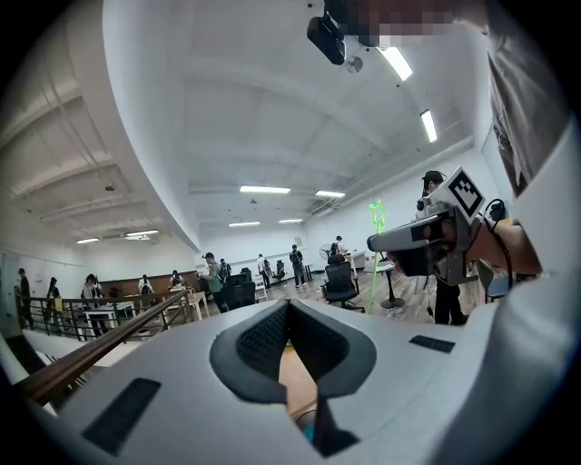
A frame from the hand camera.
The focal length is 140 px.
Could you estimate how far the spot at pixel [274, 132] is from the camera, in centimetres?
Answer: 238.7 cm
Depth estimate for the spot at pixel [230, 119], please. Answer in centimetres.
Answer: 187.1 cm
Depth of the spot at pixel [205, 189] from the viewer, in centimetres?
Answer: 313.2 cm
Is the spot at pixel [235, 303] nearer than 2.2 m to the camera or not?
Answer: yep
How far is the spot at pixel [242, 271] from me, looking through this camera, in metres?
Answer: 5.375 m
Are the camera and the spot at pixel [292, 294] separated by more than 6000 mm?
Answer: nope
